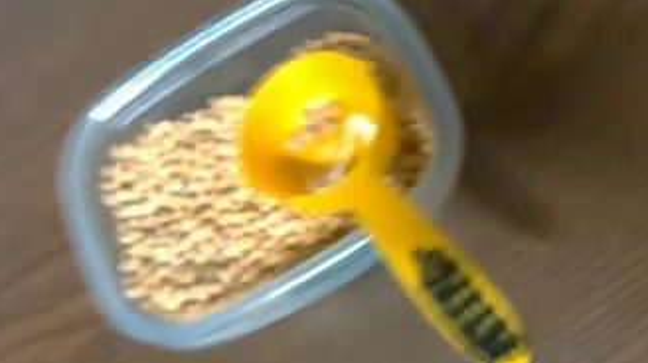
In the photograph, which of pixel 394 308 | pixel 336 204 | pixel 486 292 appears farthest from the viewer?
pixel 394 308

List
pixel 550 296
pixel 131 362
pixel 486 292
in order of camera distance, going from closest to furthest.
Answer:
pixel 486 292 < pixel 550 296 < pixel 131 362

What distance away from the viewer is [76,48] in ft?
1.335

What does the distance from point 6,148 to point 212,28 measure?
19.2cm

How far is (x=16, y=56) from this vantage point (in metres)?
0.422

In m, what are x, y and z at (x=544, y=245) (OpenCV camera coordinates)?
(0.099, 0.029, 0.277)

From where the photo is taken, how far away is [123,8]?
0.401m

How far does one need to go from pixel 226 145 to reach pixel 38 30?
0.191 metres

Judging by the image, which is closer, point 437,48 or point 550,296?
point 550,296

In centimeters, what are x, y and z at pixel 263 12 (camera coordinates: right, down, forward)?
(-2.3, -6.8, 27.3)

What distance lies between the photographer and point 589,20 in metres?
0.295

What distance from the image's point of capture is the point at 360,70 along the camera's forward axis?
0.840 ft

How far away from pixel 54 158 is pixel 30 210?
0.032m

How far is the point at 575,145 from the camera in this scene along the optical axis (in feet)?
0.927

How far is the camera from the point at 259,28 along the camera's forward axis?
27.9cm

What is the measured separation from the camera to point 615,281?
0.261 m

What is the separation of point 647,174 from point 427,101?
11.0 centimetres

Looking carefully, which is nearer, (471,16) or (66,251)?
(471,16)

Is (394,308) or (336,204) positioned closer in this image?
(336,204)

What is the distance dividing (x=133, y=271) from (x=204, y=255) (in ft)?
0.094

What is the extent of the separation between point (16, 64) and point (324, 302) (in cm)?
24.8

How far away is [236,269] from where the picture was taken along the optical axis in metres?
0.273

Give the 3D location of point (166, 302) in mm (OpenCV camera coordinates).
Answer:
(-61, 49, 265)
